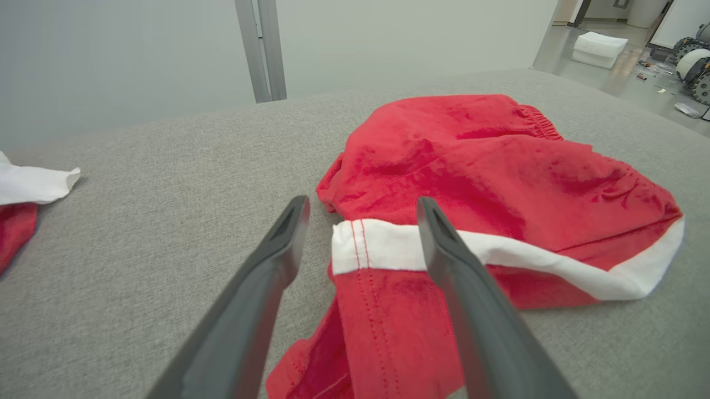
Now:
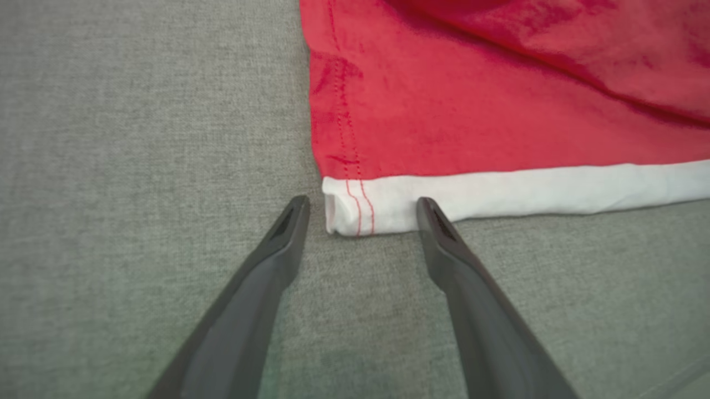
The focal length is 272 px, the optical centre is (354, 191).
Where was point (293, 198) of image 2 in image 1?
moved
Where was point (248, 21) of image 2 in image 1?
[178, 304]
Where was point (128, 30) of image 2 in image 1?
[74, 351]
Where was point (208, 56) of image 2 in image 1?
[146, 361]
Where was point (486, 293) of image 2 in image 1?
on the gripper
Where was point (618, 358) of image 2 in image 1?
out of view
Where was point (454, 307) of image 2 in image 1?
on the gripper
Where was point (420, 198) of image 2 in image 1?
moved
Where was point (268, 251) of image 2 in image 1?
on the gripper
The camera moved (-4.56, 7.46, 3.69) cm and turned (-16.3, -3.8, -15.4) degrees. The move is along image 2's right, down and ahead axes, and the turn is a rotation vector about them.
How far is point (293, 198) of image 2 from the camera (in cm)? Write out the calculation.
In image 1: it moved, so can't triangulate
Depth: about 9.5 cm
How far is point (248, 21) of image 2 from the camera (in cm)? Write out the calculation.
In image 1: (178, 304)
Lens distortion: small
With the camera's turn undone = (178, 304) rotated by (16.3, 3.8, 15.4) degrees = (199, 176)
Shift in y = 176 - 21 = 155 px
Pixels from centre = 176 - 191 = -15 px
Depth = (focal length * move down - pixels from centre * move ahead) / shift = (272 * 7.46 - (-15) * 3.69) / 155 = (2029.12 - (-55.35)) / 155 = 2084.47 / 155 = 13.4 cm
